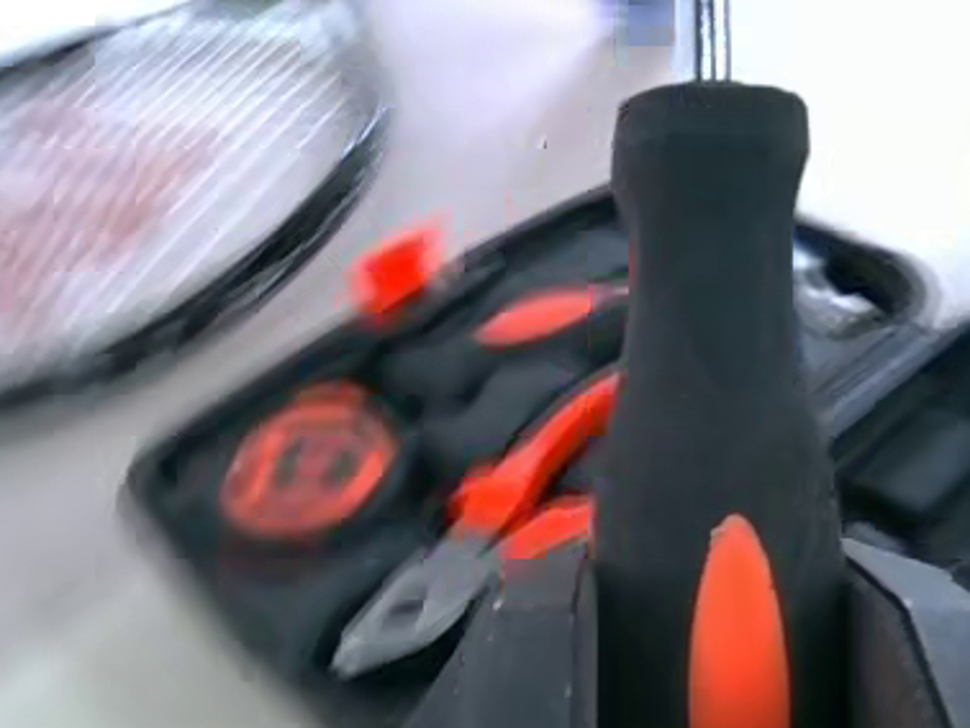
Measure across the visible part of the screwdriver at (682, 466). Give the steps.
Physical size ≈ 2.0 cm
Edges: (600, 467), (829, 465)
Apparent size = √((829 - 600)² + (467 - 465)²) = 229 px
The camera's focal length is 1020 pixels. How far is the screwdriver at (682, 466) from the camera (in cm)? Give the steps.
Distance = focal length × physical size / apparent size = 1020 × 2.0 / 229 = 8.9 cm
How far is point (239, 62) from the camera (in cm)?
41.7
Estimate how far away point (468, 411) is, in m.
0.29
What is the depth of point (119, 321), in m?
0.32
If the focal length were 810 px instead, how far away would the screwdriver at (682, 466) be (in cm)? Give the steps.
Distance = focal length × physical size / apparent size = 810 × 2.0 / 229 = 7.1 cm
